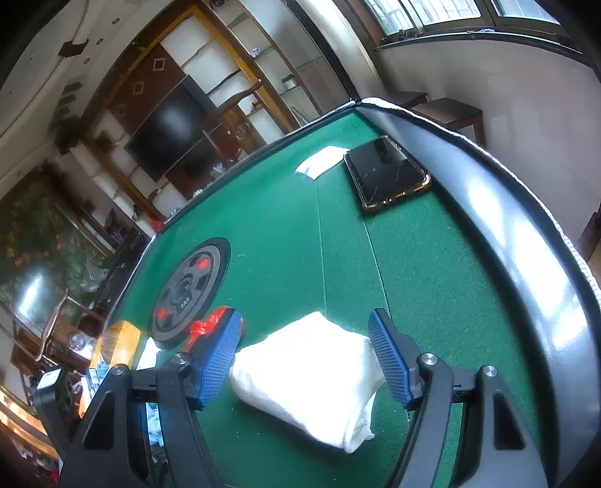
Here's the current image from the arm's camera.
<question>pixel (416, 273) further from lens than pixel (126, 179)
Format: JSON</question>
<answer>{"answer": false}</answer>
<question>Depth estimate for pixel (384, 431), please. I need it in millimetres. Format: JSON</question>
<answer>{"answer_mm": 109}</answer>
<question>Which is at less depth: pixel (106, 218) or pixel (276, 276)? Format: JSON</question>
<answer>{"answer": "pixel (276, 276)"}</answer>
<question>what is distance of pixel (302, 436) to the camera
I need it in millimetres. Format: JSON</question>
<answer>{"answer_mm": 131}</answer>
